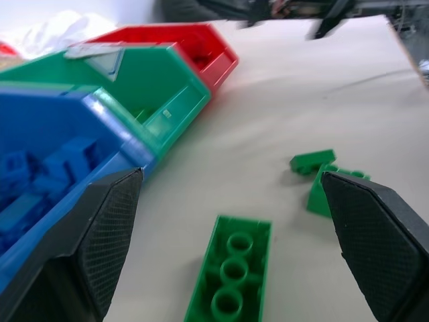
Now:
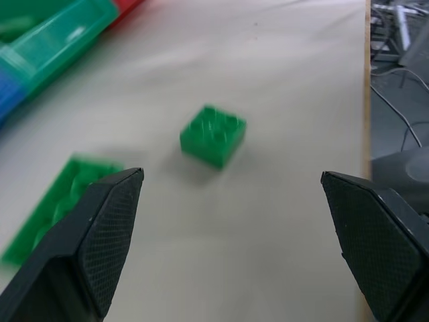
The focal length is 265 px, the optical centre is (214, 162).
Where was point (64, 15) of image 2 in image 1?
[176, 100]
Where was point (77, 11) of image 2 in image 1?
[183, 96]
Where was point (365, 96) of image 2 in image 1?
out of view
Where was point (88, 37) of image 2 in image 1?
[192, 116]
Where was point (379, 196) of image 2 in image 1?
on the gripper
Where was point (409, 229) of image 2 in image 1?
on the gripper
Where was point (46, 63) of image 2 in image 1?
[167, 138]
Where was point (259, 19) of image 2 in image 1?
[325, 93]
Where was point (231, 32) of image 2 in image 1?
[305, 105]
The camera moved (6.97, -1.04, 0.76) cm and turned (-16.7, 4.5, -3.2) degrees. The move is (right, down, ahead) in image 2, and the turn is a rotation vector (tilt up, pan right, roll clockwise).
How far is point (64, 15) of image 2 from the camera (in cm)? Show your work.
Match in image 1: (176, 100)
Lens distortion: small
With the camera's turn undone = (176, 100) rotated by (16.7, -4.5, 3.2) degrees = (155, 5)
Parallax in x = 155 - 64 = 91 px
Pixels from centre = 155 - 214 = -59 px
Depth = (focal length × move right - pixels from centre × move ahead) / parallax = (265 × 6.97 - (-59) × 0.76) / 91 = (1847.05 - (-44.84)) / 91 = 1891.89 / 91 = 20.8 cm
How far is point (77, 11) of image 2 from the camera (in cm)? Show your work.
Match in image 1: (183, 96)
Lens distortion: small
With the camera's turn undone = (183, 96) rotated by (16.7, -4.5, 3.2) degrees = (163, 1)
Parallax in x = 163 - 77 = 86 px
Pixels from centre = 163 - 214 = -51 px
Depth = (focal length × move right - pixels from centre × move ahead) / parallax = (265 × 6.97 - (-51) × 0.76) / 86 = (1847.05 - (-38.76)) / 86 = 1885.81 / 86 = 21.9 cm
